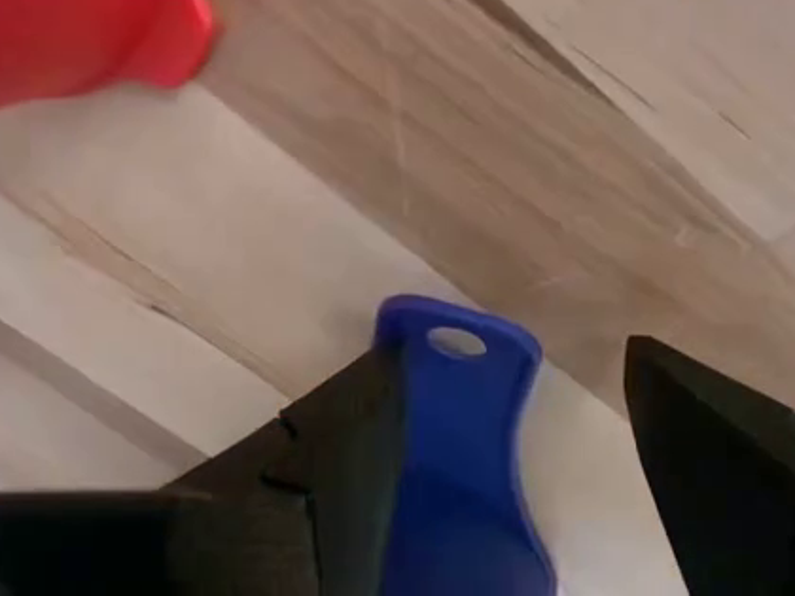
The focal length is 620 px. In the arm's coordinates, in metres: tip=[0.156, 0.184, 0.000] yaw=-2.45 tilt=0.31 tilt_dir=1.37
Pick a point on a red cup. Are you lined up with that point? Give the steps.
Red cup: pixel (19, 8)
Spot straight below the gripper: (533, 330)
Error right in the picture ≈ -0.060 m
Error up in the picture ≈ 0.060 m
Picture right, in the arm's axes = (cos(yaw), sin(yaw)) = (cos(-2.45), sin(-2.45)) = (-0.770, -0.638)
Picture up, in the arm's axes = (-sin(yaw), cos(yaw)) = (0.638, -0.770)
Move = error right × picture right + error up × picture up = -0.060 × (-0.770, -0.638) + 0.060 × (0.638, -0.770) = (0.084, -0.008) m
New position = tip + move = (0.156, 0.184) + (0.084, -0.008) = (0.240, 0.176) m
Distance to move = √(0.084² + (-0.008)²) = 0.084 m
Lined up (within 0.02 m)? 0.084 ≥ 0.02, so no
